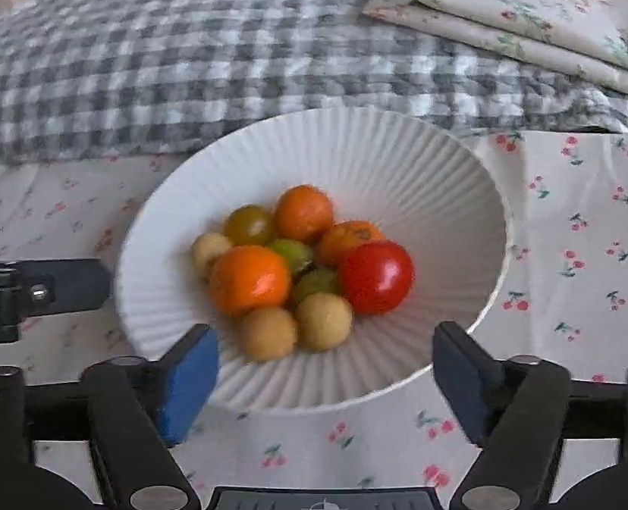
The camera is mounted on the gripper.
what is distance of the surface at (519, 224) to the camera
Approx. 322 mm
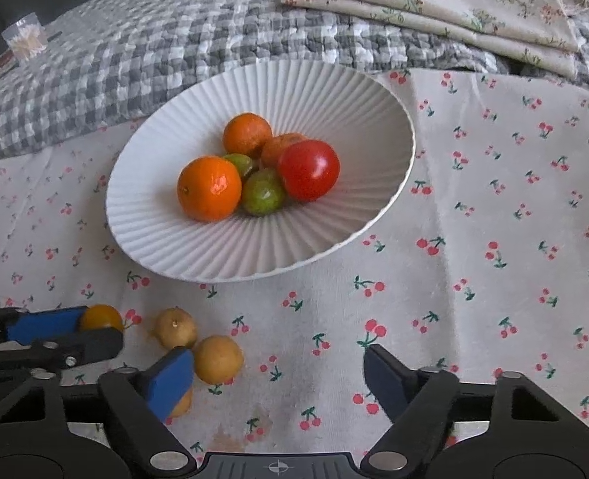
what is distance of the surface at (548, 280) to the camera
Approx. 186 mm
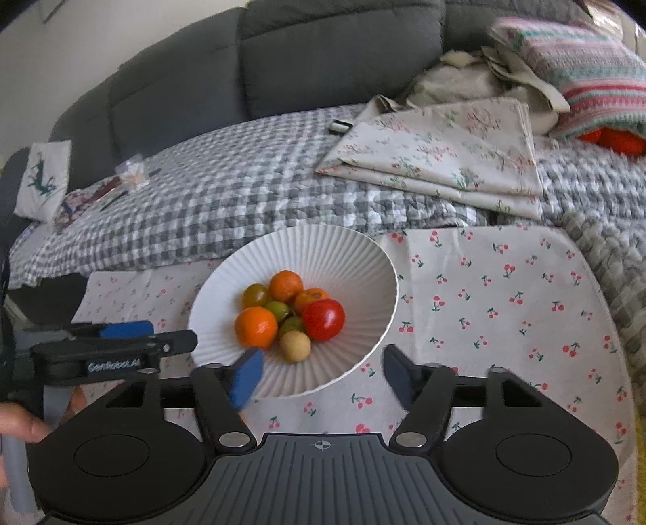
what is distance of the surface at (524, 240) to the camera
Approx. 282 mm
